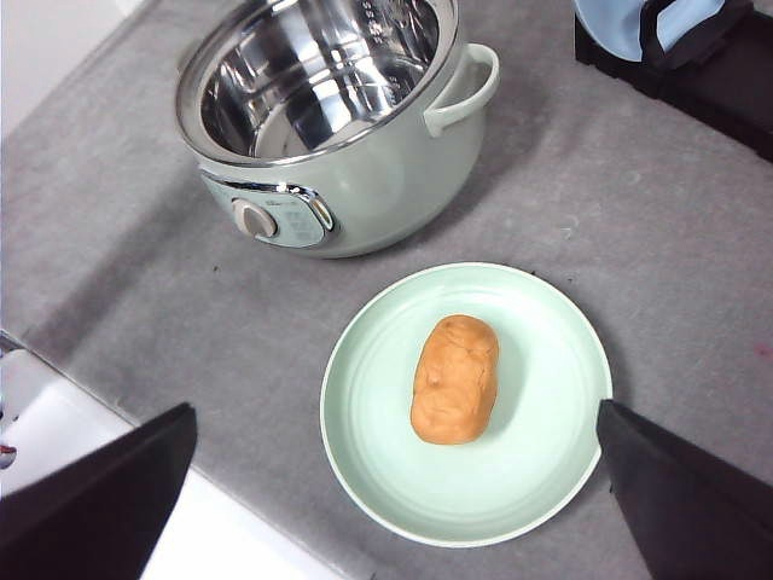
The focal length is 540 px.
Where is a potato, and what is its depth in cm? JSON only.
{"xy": [454, 380], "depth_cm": 34.6}
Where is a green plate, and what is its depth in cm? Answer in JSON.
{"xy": [481, 492], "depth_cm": 35.3}
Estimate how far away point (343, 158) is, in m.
0.37
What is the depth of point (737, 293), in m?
0.38
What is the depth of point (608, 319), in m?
0.39
